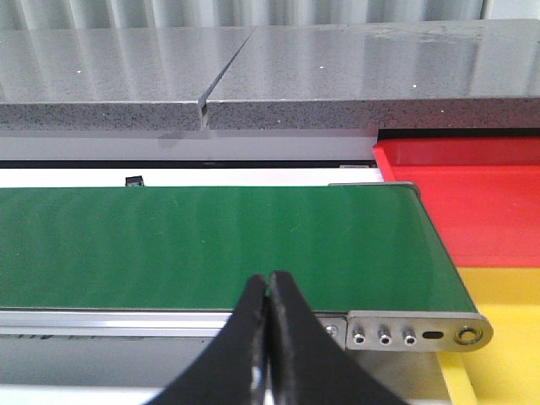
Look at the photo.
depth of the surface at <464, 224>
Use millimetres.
431 millimeters

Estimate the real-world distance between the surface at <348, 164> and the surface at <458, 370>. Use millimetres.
342 millimeters

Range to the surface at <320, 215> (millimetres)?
330 millimeters

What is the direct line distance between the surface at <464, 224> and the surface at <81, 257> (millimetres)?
361 millimeters

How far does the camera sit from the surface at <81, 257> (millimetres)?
296 millimeters

